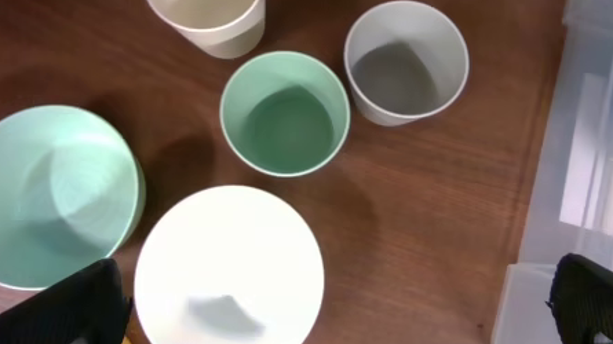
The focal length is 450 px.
Compared with the jaws, is the green bowl located at <47, 186> on the left or the right?
Answer: left
I need the approach-axis distance from the fingertips to the green bowl located at <47, 186>. Answer in metres.
Answer: 0.208 m
